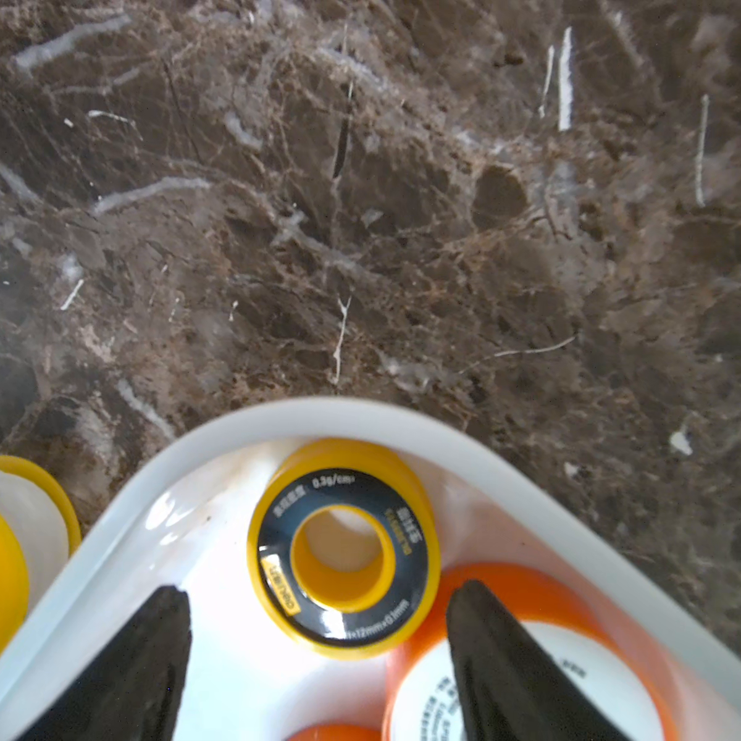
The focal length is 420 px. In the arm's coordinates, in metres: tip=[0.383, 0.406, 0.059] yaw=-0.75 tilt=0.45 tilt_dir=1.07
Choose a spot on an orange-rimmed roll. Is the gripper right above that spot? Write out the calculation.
Orange-rimmed roll: at (557, 619)
Going straight down, the gripper lands at: (335, 533)
Offset right in the image ≈ 0.057 m
Offset up in the image ≈ -0.007 m
Image right, in the arm's axes = (cos(yaw), sin(yaw)) = (cos(-0.75), sin(-0.75)) = (0.732, -0.682)
Image up, in the arm's axes = (-sin(yaw), cos(yaw)) = (0.682, 0.732)
Move = offset right * image right + offset up * image up = 0.057 * (0.732, -0.682) + (-0.007) * (0.682, 0.732) = (0.037, -0.044) m
New position = tip + move = (0.383, 0.406) + (0.037, -0.044) = (0.420, 0.362) m
Length of the move = sqrt(0.037^2 + (-0.044)^2) = 0.057 m
Lined up (within 0.02 m)? 0.057 >= 0.02, so no
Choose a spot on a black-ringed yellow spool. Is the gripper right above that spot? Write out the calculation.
Black-ringed yellow spool: at (351, 611)
Going straight down, the gripper lands at: (335, 533)
Offset right in the image ≈ 0.006 m
Offset up in the image ≈ -0.014 m
Image right, in the arm's axes = (cos(yaw), sin(yaw)) = (cos(-0.75), sin(-0.75)) = (0.732, -0.682)
Image up, in the arm's axes = (-sin(yaw), cos(yaw)) = (0.682, 0.732)
Move = offset right * image right + offset up * image up = 0.006 * (0.732, -0.682) + (-0.014) * (0.682, 0.732) = (-0.005, -0.014) m
New position = tip + move = (0.383, 0.406) + (-0.005, -0.014) = (0.378, 0.392) m
Length of the move = sqrt((-0.005)^2 + (-0.014)^2) = 0.015 m
Lined up (within 0.02 m)? 0.015 < 0.02, so yes
